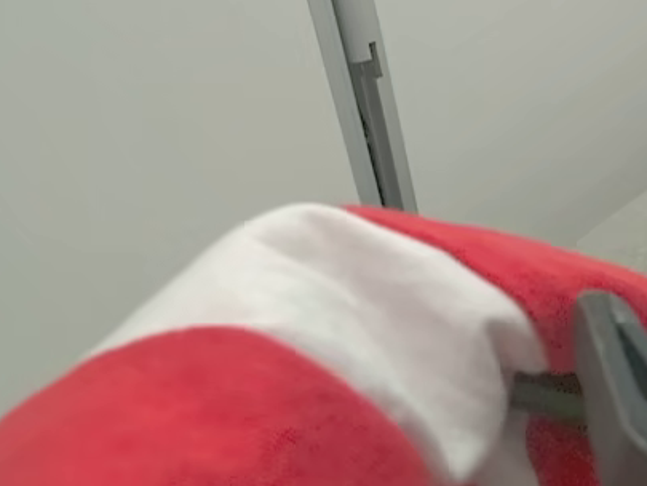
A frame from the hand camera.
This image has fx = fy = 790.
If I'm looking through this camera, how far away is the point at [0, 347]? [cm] 60.0 cm.
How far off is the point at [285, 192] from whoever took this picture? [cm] 72.6 cm.
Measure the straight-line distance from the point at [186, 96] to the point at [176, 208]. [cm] 9.1 cm.
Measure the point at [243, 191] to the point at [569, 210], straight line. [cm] 49.1 cm.
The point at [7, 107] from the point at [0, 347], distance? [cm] 17.1 cm.
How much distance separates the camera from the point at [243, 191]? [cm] 70.2 cm.
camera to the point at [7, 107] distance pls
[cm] 57.6 cm.
